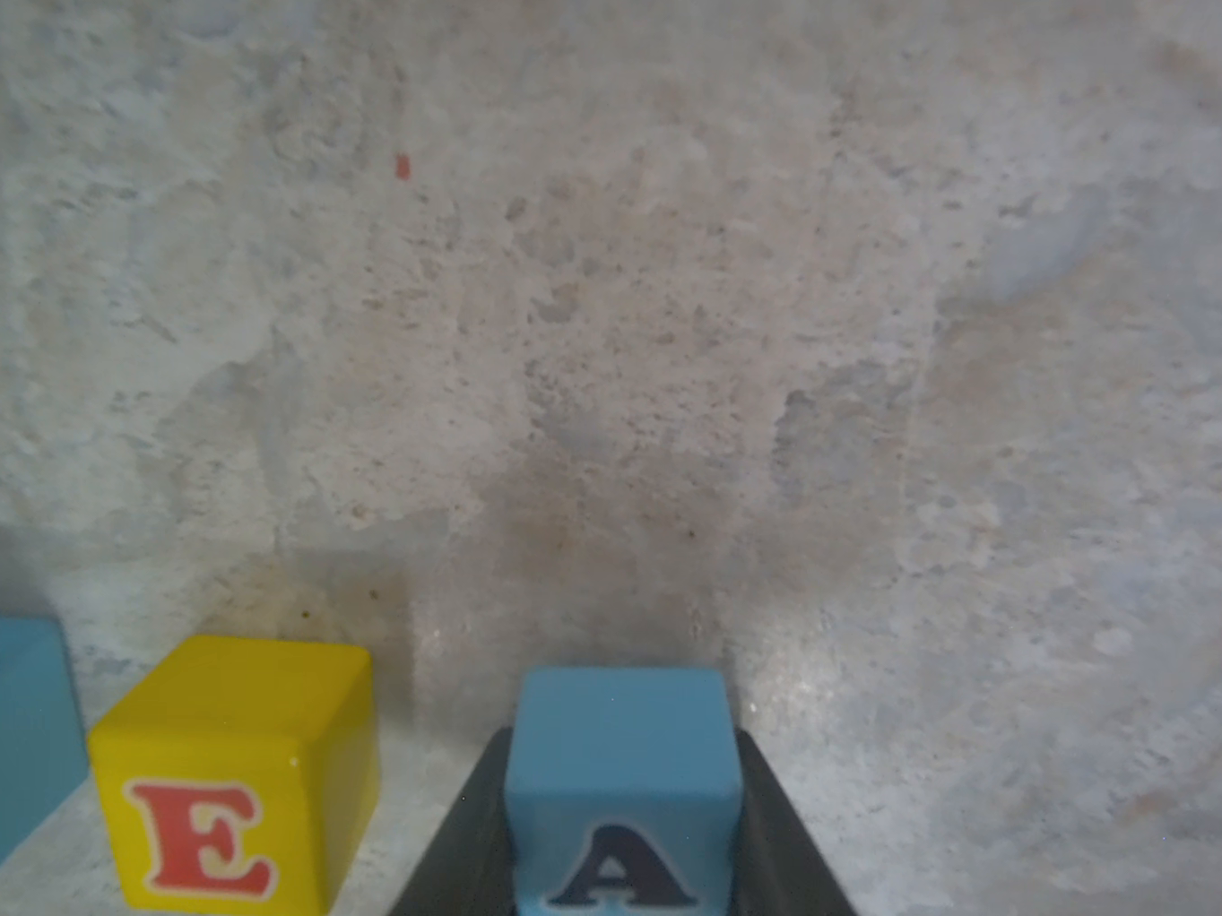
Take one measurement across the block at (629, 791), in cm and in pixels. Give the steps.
True span ~ 2.8 cm
Opposite edges: (504, 791), (743, 791)
Apparent span = 743 - 504 = 239 px
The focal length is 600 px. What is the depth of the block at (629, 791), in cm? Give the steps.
Distance from the camera = focal length * true span / apparent span = 600 * 2.8 / 239 = 7.0 cm
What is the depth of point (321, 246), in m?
0.074
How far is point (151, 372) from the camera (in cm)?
7.9
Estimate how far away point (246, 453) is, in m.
0.082
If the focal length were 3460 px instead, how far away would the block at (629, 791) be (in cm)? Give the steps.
Distance from the camera = focal length * true span / apparent span = 3460 * 2.8 / 239 = 40.5 cm
